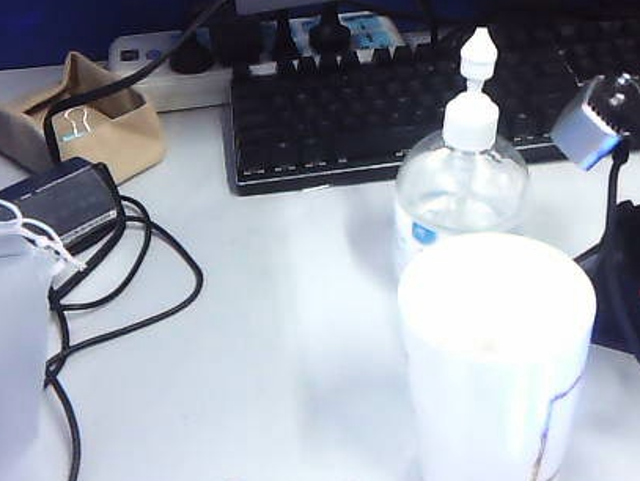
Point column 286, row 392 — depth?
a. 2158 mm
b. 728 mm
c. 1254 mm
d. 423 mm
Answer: d
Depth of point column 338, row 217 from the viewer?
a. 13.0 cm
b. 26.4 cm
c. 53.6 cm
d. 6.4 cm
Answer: c
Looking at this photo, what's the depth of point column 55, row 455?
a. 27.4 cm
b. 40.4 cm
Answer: b
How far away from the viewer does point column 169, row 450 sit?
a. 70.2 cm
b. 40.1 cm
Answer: b
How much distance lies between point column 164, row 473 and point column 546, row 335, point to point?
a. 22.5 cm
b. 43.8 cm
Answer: a
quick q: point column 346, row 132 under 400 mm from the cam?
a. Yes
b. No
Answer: b
